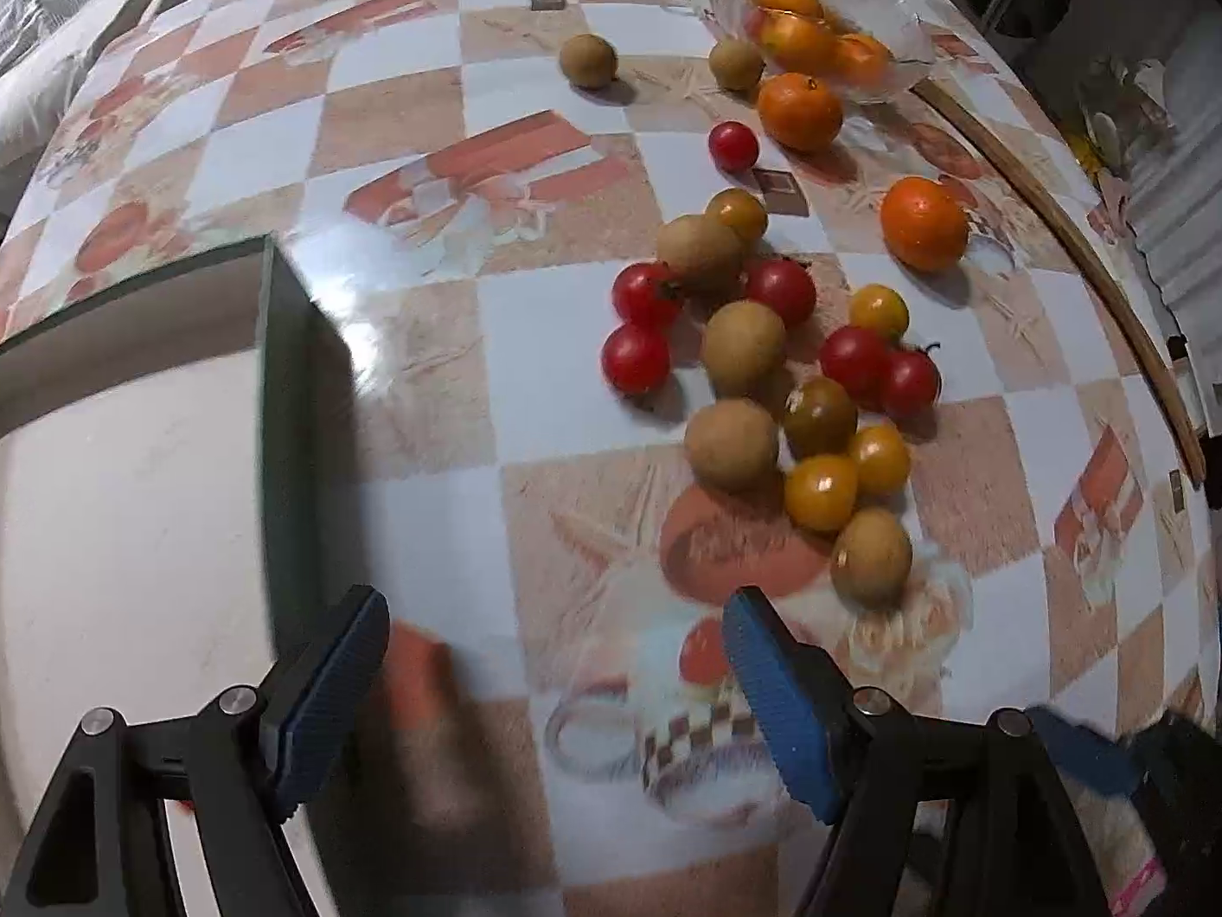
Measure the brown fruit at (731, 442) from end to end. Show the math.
True size ≈ 2.4 cm
Edge pixels: (731, 399), (731, 490)
Size in pixels = 490 - 399 = 91 px
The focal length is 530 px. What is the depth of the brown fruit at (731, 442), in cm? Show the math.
Depth = focal length * true size / size in pixels = 530 * 2.4 / 91 = 14.0 cm
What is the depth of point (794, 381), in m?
0.15
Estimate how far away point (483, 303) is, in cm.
16.1
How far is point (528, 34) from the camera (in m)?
0.20
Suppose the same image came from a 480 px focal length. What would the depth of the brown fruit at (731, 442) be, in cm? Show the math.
Depth = focal length * true size / size in pixels = 480 * 2.4 / 91 = 12.7 cm
